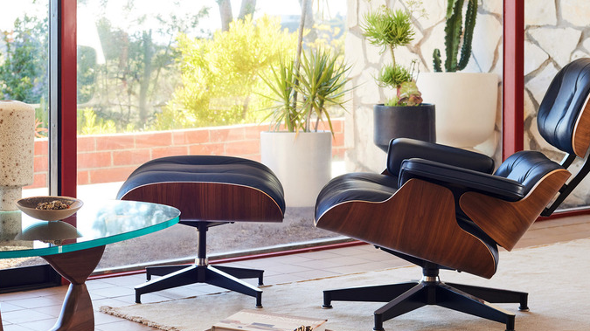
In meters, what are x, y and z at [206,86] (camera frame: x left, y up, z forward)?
(0.39, 0.35, 3.56)

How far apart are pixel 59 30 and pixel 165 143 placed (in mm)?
655

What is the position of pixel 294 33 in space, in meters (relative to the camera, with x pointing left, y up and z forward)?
(0.00, 0.62, 3.75)

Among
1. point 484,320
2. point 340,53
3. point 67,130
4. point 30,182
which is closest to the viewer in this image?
point 30,182

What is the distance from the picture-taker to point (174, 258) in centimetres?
360

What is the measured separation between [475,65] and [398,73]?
81 centimetres

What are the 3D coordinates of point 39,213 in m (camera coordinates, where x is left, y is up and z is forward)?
(0.65, -0.12, 2.02)

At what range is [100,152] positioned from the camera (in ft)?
11.1

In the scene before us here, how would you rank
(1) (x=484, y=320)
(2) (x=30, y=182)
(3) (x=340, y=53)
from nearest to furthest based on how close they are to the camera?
1. (2) (x=30, y=182)
2. (1) (x=484, y=320)
3. (3) (x=340, y=53)

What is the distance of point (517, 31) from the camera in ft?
15.1

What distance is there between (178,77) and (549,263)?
186 centimetres

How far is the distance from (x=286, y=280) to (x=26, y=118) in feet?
4.59

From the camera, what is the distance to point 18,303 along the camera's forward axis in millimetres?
2979

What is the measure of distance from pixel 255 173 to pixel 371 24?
4.36 feet

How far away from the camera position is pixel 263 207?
2.76 metres

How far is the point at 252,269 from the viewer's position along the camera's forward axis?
3187 millimetres

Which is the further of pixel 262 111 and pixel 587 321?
pixel 262 111

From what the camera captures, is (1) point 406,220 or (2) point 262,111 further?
(2) point 262,111

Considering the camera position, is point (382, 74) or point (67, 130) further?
point (382, 74)

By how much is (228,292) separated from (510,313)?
1.12m

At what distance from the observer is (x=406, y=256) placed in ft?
8.67

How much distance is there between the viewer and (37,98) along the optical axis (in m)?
3.23

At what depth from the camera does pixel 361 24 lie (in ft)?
13.0
